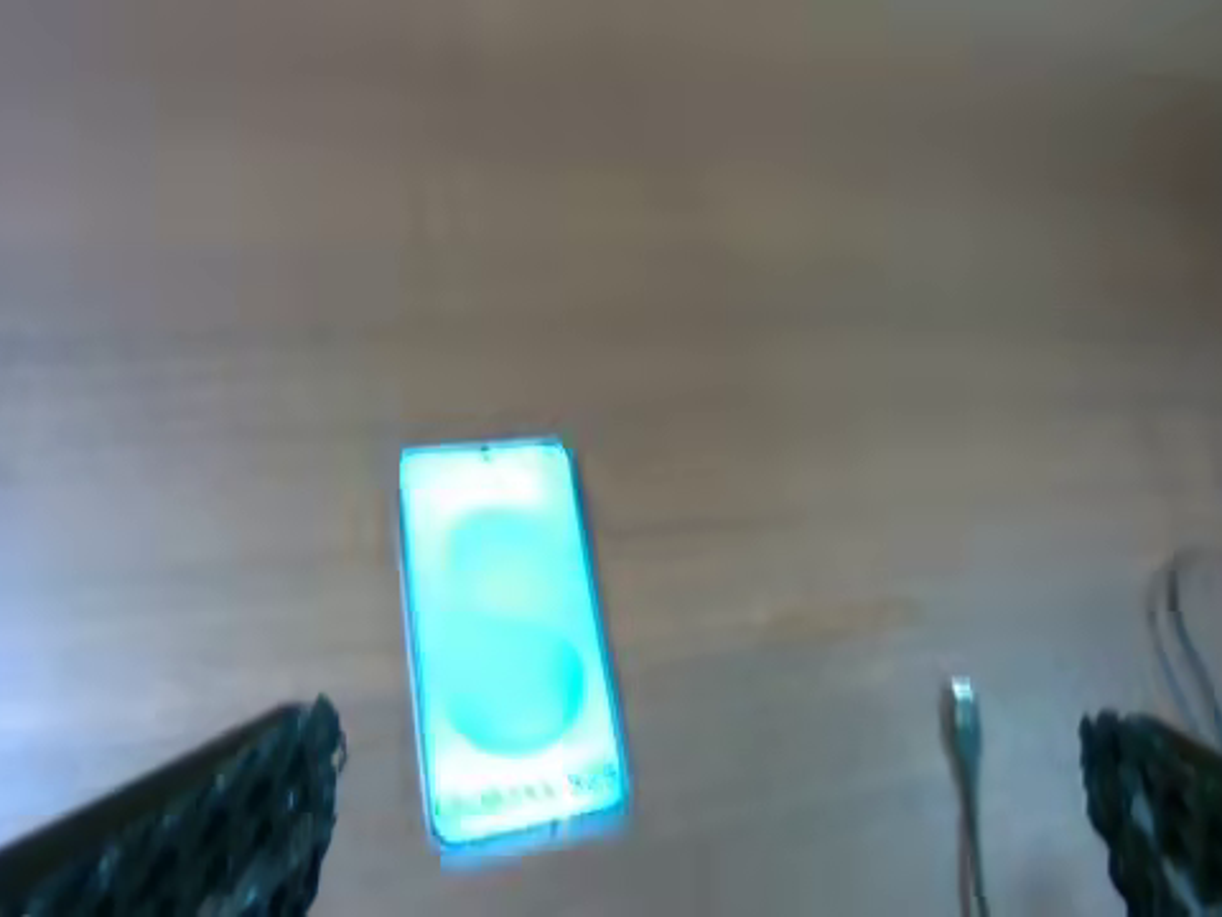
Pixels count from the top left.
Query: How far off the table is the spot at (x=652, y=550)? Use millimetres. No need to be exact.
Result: 0
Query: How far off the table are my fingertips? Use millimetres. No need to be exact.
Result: 232
